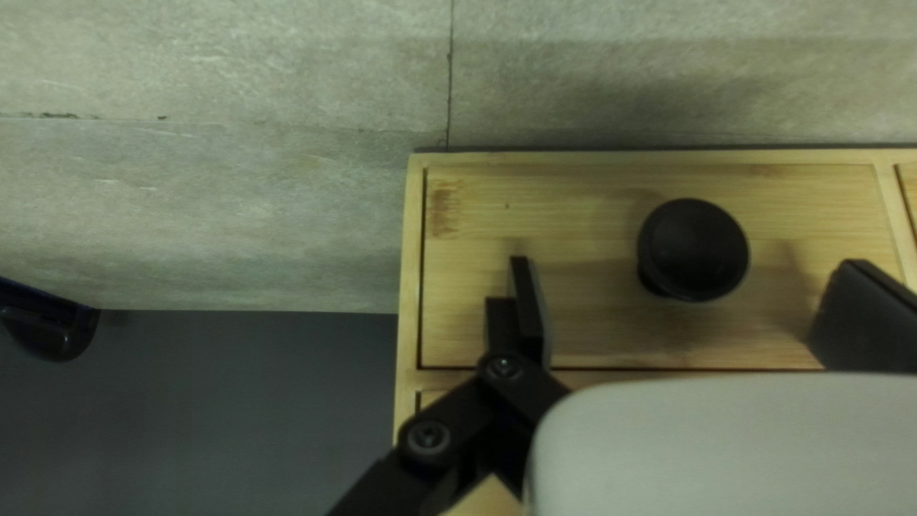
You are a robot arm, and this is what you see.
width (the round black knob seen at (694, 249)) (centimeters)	3.2
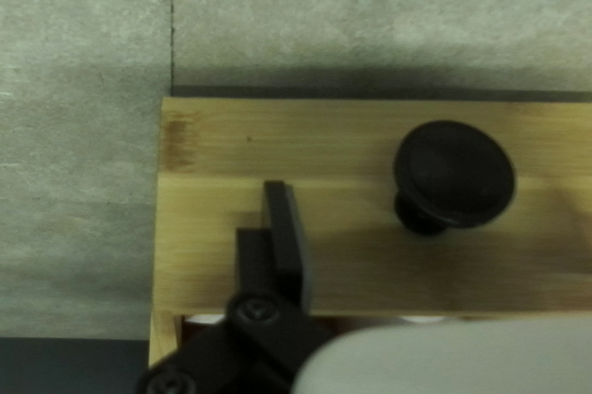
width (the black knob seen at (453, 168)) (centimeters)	3.4
